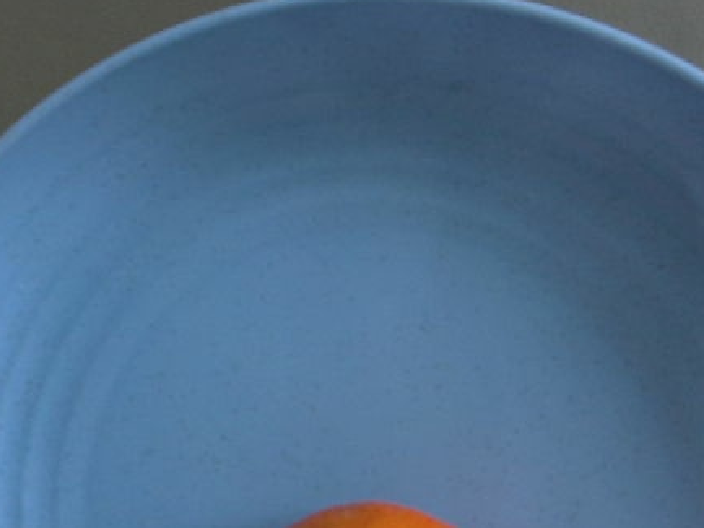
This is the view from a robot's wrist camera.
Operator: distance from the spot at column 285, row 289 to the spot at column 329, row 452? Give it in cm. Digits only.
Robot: 3.8
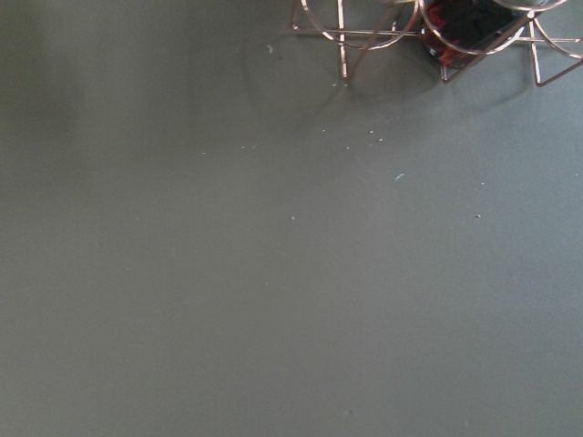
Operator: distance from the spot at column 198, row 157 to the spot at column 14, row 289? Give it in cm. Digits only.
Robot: 17.1
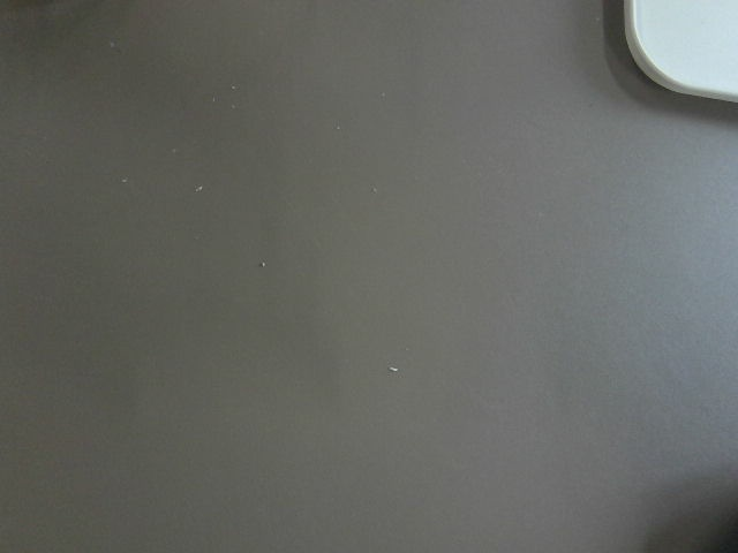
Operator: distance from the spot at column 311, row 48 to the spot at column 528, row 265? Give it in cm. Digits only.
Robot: 15.5
